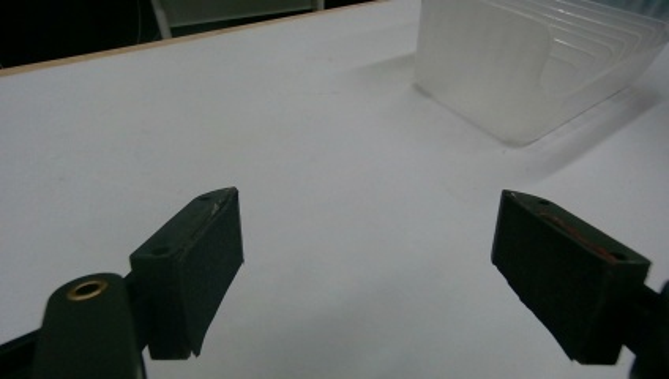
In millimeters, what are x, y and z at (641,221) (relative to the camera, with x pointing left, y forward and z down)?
(-250, 275, 27)

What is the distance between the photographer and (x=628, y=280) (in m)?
0.065

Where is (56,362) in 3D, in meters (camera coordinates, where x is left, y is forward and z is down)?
(0.037, 0.046, 0.023)

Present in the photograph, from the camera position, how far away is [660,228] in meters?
0.271

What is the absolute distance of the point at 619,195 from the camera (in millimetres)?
294

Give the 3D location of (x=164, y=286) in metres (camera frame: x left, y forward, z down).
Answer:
(0.031, 0.064, 0.018)

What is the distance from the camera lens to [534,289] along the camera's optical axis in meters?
0.084

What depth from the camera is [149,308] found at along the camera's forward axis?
0.064 meters

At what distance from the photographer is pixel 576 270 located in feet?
0.234

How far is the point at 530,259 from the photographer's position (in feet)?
0.278

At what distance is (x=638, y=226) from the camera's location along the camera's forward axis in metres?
0.272

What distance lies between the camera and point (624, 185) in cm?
30.1
